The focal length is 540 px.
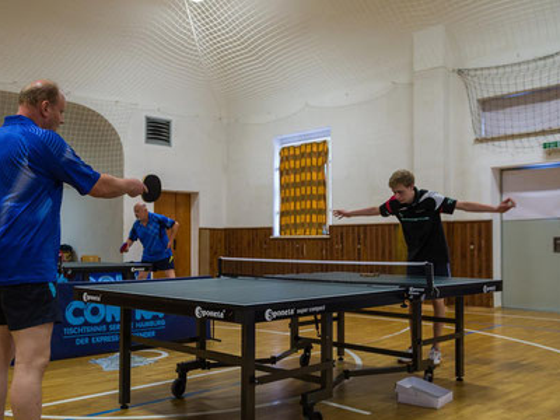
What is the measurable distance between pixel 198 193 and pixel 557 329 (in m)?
8.91

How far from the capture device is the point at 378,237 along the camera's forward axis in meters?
11.8

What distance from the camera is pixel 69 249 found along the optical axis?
52.7ft

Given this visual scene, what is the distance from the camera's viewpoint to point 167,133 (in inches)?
531

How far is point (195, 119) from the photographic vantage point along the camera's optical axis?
14.1 m

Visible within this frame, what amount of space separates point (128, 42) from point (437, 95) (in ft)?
21.4

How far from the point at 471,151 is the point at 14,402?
10.1 m

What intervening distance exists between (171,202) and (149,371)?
9.42m

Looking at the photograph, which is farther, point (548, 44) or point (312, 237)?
point (312, 237)

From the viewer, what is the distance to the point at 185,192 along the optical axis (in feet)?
46.3

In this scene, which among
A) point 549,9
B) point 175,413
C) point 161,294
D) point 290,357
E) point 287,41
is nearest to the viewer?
point 161,294

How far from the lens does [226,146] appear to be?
48.5 ft

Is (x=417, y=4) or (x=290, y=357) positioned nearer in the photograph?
(x=290, y=357)

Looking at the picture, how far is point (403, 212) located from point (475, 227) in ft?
19.6

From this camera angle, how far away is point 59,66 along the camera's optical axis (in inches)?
449

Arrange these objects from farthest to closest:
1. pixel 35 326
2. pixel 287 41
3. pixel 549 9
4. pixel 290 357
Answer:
pixel 287 41 > pixel 549 9 > pixel 290 357 > pixel 35 326

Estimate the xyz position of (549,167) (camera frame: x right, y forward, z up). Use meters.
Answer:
(4.81, 10.32, 0.75)

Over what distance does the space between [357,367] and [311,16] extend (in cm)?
806

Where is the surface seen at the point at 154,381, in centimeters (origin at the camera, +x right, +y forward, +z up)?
(-105, 443, -145)

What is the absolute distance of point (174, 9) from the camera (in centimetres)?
1115

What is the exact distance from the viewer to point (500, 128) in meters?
10.7

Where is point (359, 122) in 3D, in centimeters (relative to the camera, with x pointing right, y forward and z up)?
(171, 1226, 191)
